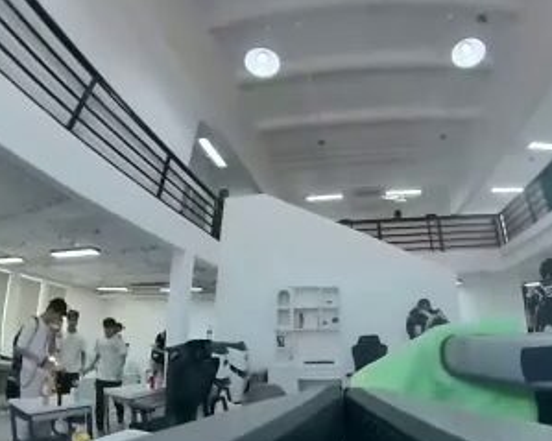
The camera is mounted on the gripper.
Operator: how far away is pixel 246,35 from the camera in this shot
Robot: 4.41 m
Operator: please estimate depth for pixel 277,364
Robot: 3.45 m
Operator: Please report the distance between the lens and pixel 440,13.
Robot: 3.45 m
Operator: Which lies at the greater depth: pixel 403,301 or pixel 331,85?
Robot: pixel 331,85
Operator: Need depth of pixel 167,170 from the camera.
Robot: 3.75 m
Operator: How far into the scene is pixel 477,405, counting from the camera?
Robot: 0.11 m
